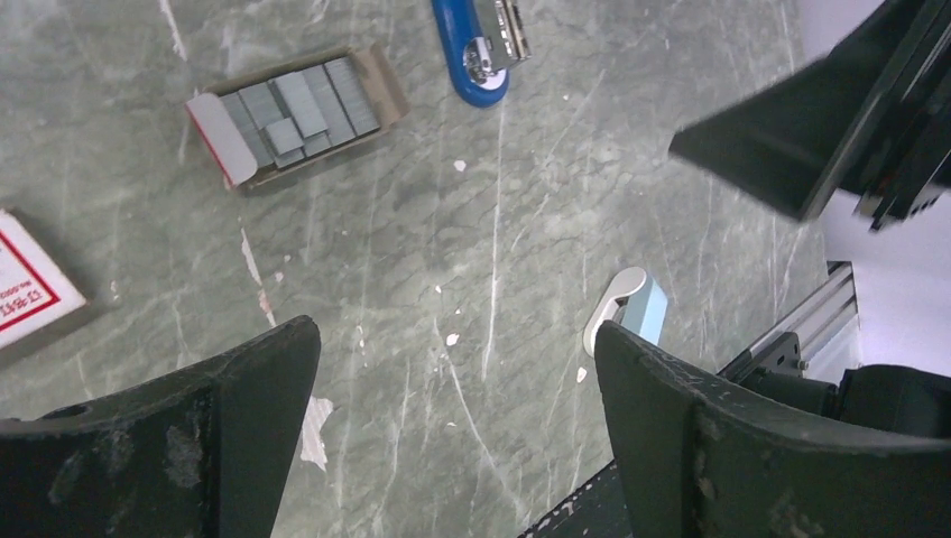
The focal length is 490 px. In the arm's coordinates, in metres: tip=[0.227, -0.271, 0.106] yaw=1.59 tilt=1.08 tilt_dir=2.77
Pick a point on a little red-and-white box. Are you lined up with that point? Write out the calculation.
Little red-and-white box: at (40, 297)
Where the gripper would land if it went straight down: (339, 318)
Gap right in the image ≈ -0.106 m
Gap up in the image ≈ 0.007 m
Image right, in the arm's axes = (cos(yaw), sin(yaw)) = (cos(1.59), sin(1.59)) = (-0.019, 1.000)
Image up, in the arm's axes = (-sin(yaw), cos(yaw)) = (-1.000, -0.019)
Move = gap right × image right + gap up × image up = -0.106 × (-0.019, 1.000) + 0.007 × (-1.000, -0.019) = (-0.005, -0.106) m
New position = tip + move = (0.227, -0.271) + (-0.005, -0.106) = (0.222, -0.377) m
Length of the move = √((-0.005)² + (-0.106)²) = 0.106 m
Lined up (within 0.02 m)? 0.106 ≥ 0.02, so no
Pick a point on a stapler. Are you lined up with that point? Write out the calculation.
Stapler: at (480, 22)
Where the gripper would land if it went straight down: (339, 318)
Gap right in the image ≈ 0.059 m
Gap up in the image ≈ 0.153 m
Image right, in the arm's axes = (cos(yaw), sin(yaw)) = (cos(1.59), sin(1.59)) = (-0.019, 1.000)
Image up, in the arm's axes = (-sin(yaw), cos(yaw)) = (-1.000, -0.019)
Move = gap right × image right + gap up × image up = 0.059 × (-0.019, 1.000) + 0.153 × (-1.000, -0.019) = (-0.154, 0.056) m
New position = tip + move = (0.227, -0.271) + (-0.154, 0.056) = (0.073, -0.215) m
Length of the move = √((-0.154)² + 0.056²) = 0.164 m
Lined up (within 0.02 m)? 0.164 ≥ 0.02, so no
